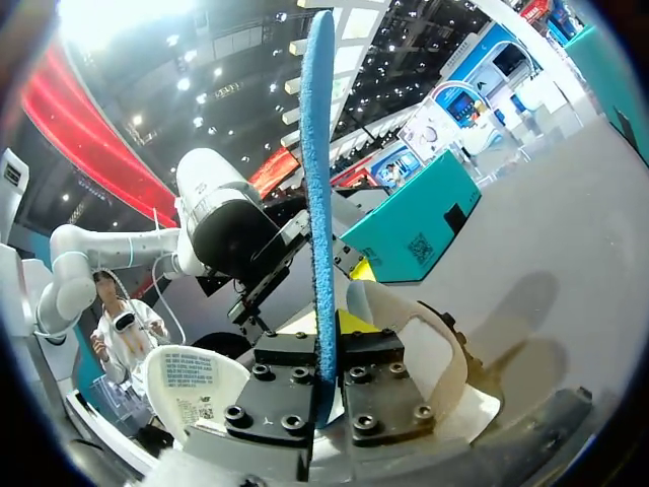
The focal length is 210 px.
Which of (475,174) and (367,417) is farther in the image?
(475,174)

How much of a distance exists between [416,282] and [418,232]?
85 millimetres

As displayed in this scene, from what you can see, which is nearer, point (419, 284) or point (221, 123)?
point (419, 284)

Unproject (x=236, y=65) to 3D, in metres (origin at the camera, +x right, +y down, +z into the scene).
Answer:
(-2.213, -4.022, 3.610)

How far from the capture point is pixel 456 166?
41.8cm

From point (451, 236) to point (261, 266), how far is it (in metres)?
0.345

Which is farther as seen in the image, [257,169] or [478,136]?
[257,169]

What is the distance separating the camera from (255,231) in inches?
6.94

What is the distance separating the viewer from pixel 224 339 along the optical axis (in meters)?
2.099

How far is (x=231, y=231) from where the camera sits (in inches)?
6.26

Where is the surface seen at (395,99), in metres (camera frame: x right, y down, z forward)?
(2.584, -5.204, 6.922)

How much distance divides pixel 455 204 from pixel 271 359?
0.440 meters

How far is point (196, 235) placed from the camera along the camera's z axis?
0.465ft

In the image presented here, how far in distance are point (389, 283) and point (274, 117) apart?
6.702 meters

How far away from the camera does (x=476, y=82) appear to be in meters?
3.667

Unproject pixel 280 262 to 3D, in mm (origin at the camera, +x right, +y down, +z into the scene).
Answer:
(-46, 27, 199)

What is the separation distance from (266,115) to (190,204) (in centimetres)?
653.1

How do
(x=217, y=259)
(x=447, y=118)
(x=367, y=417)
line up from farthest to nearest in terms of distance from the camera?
(x=447, y=118) > (x=217, y=259) > (x=367, y=417)

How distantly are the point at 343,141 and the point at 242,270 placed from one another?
8.082 meters

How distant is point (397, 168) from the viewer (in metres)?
7.112

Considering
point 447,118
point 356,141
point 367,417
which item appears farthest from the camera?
point 356,141

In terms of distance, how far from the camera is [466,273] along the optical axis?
0.786 ft

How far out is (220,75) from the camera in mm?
3624
